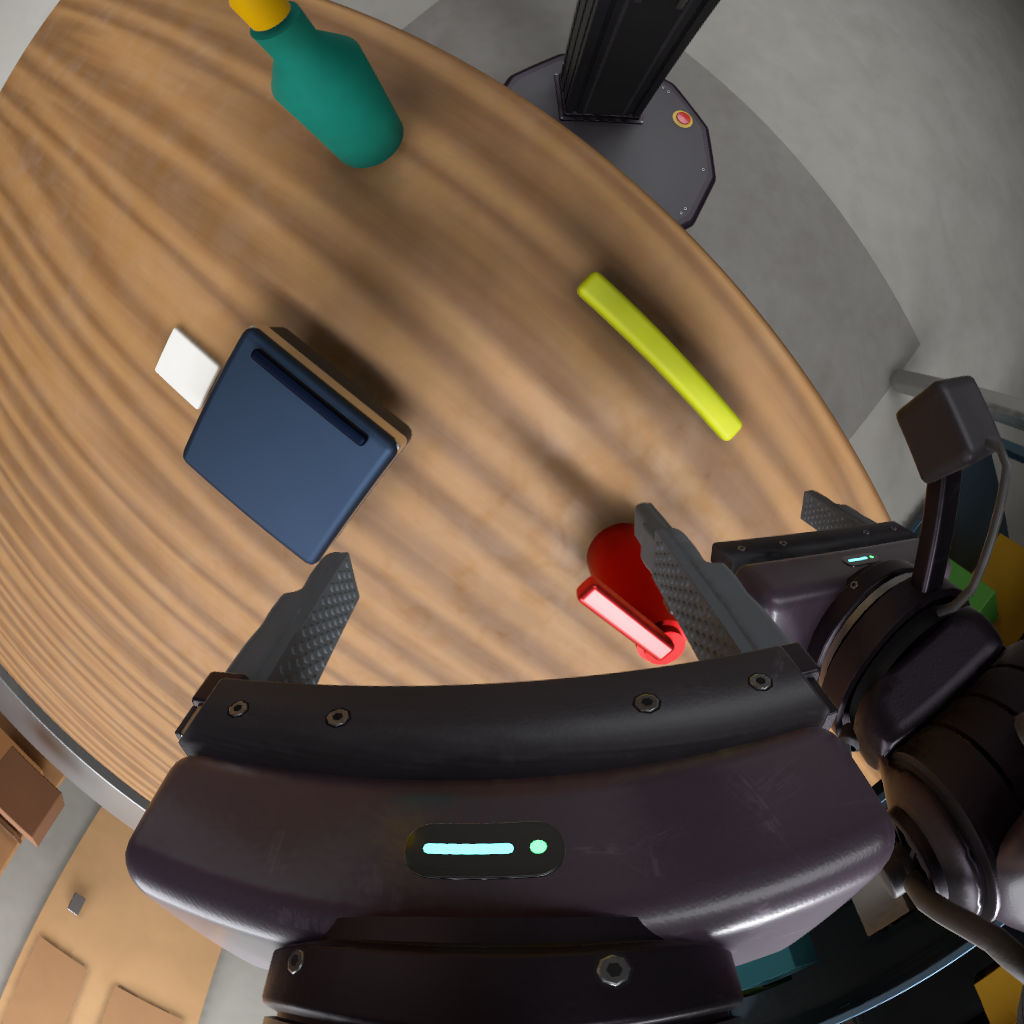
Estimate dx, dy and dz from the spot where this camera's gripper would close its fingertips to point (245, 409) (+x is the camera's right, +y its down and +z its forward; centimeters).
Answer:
(-17.8, -8.9, 10.5)

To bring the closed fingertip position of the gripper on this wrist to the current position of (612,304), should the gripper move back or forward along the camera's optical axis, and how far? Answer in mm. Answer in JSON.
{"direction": "forward", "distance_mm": 151}

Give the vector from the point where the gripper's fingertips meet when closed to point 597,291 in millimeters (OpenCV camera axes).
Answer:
(68, -184, 147)

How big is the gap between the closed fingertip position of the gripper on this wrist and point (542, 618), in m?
0.287

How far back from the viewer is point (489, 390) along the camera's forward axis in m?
0.355

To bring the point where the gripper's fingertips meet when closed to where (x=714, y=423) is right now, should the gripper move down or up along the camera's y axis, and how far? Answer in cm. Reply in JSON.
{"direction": "up", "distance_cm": 9.3}

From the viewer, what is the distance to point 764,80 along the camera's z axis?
0.790 metres

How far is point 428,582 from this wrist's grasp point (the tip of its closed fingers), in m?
0.271

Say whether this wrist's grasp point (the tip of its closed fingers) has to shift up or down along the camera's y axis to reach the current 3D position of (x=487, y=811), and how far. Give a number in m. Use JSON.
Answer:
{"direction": "down", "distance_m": 0.019}

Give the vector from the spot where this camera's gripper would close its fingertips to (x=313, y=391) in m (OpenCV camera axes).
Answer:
(-0.123, -0.096, 0.101)

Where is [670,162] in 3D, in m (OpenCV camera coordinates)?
(0.338, -0.745, 0.730)

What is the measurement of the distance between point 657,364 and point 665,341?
0.064ft

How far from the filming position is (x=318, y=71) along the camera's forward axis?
0.488 ft

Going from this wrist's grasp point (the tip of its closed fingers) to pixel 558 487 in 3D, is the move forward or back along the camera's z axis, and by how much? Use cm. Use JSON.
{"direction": "forward", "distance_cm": 22.3}

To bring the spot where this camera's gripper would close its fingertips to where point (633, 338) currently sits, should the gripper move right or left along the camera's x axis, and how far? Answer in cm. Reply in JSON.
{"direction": "right", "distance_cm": 9.7}

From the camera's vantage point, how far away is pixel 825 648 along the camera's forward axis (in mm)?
128

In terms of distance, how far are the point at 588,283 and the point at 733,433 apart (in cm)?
17.2

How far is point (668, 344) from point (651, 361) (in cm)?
2.0

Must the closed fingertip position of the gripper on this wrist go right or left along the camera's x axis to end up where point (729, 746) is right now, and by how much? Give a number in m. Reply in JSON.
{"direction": "right", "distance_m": 0.036}

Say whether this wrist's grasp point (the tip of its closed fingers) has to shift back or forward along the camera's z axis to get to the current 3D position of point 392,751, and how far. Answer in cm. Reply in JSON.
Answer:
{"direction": "back", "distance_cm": 10.3}
